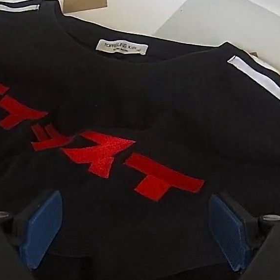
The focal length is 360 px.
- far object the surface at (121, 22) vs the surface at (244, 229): surface at (121, 22)
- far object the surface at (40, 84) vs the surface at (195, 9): surface at (195, 9)
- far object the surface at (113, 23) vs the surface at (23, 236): surface at (113, 23)
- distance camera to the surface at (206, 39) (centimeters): 33.3
